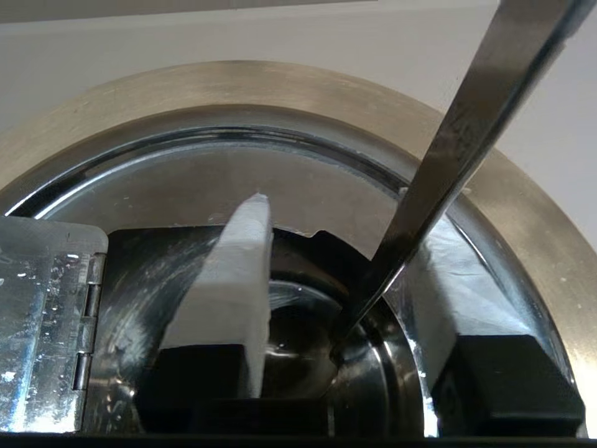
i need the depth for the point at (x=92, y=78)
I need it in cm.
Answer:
20.7 cm
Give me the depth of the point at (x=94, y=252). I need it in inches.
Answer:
6.1 in
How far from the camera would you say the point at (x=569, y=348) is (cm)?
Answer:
14.4 cm
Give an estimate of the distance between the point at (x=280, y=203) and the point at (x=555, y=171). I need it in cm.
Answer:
12.8 cm
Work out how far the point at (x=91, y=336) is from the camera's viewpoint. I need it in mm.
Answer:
144 mm
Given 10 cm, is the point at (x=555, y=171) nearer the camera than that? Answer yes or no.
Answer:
no
